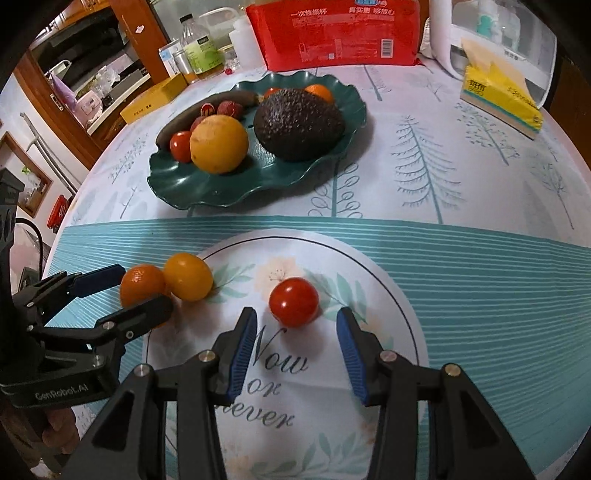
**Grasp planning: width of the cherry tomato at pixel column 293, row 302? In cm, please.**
~2.8 cm.

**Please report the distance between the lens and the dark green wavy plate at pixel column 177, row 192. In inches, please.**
~7.1 in.

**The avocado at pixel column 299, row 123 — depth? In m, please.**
~0.142 m.

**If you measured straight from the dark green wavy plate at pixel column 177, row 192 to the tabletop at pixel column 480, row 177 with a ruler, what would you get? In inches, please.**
~11.0 in.

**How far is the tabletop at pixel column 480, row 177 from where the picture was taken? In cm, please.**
~14.7 cm.

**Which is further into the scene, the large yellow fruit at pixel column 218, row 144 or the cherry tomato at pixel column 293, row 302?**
The large yellow fruit.

